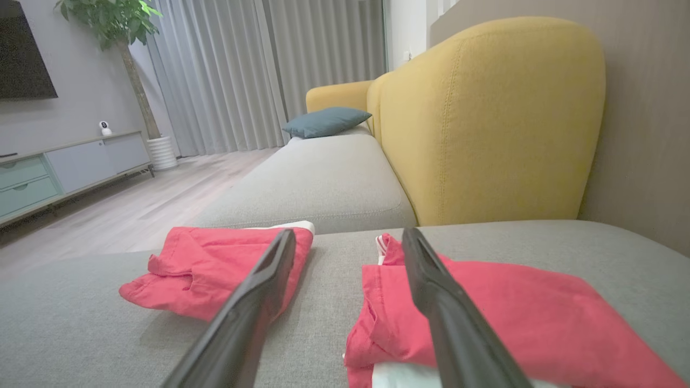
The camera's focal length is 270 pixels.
**Question:** What's the depth of the spot at pixel (99, 166) in this frame, in m? Format: JSON
**Answer:** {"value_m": 2.21}

**Question:** What's the depth of the spot at pixel (351, 228) in this frame, in m? Format: JSON
**Answer:** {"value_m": 0.59}

**Question:** What's the depth of the spot at pixel (81, 144) in this frame, in m? Format: JSON
**Answer:** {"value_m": 2.06}

**Question:** What's the depth of the spot at pixel (388, 58) in this frame, in m? Format: JSON
**Answer:** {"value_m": 3.12}

**Question:** What's the depth of the spot at pixel (443, 25) in this frame, in m? Format: JSON
**Answer:** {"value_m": 1.28}

**Question:** What's the depth of the spot at pixel (422, 167) in this frame, in m? Format: JSON
**Answer:** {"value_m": 0.57}

**Question:** Give me the depth of the spot at pixel (132, 169). Answer in m. Format: JSON
**Answer:** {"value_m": 2.58}

